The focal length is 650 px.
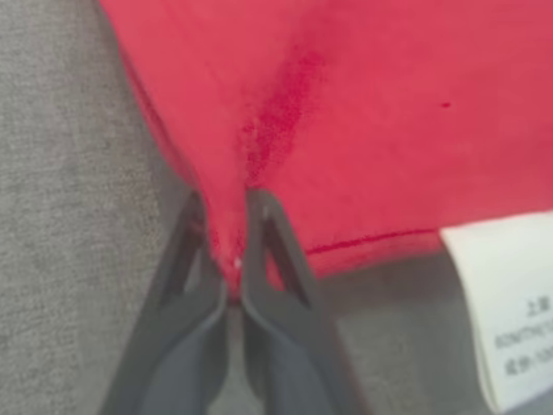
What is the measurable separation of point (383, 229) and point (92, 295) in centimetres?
6.3

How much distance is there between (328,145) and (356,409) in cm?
8.6

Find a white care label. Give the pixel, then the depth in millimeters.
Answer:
(522, 304), 120 millimeters

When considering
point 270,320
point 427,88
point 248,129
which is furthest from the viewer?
point 427,88

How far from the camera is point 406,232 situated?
5.19 inches

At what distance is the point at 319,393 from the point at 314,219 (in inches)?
2.51

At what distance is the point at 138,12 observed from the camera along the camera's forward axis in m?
0.160

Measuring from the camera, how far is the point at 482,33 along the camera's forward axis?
0.574ft

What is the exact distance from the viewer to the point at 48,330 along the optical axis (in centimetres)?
13.5

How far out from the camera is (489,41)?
0.569 feet

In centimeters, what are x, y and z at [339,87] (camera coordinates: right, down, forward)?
(1.5, -3.0, 15.8)

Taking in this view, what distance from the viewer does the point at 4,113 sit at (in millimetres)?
154

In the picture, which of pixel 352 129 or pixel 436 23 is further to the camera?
pixel 436 23

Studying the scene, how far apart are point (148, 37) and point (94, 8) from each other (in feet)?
0.099

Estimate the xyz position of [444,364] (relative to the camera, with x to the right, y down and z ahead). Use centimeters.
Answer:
(3.7, 3.4, 14.7)

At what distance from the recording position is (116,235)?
146 millimetres

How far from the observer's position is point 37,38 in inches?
6.53

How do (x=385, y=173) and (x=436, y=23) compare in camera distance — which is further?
(x=436, y=23)
